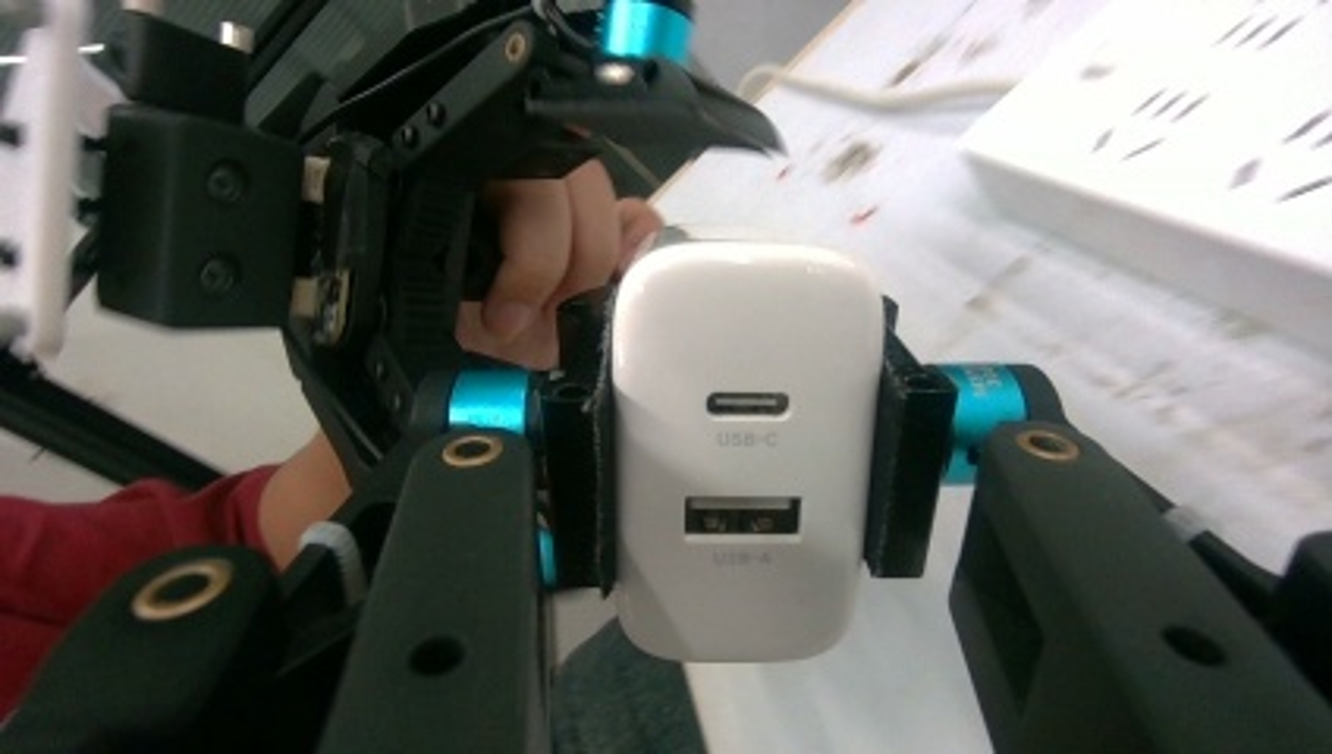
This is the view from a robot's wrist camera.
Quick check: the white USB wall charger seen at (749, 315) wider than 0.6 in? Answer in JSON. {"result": true}
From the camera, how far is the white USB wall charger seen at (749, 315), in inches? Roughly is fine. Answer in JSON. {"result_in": 3}
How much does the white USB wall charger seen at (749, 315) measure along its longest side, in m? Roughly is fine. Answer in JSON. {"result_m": 0.06}
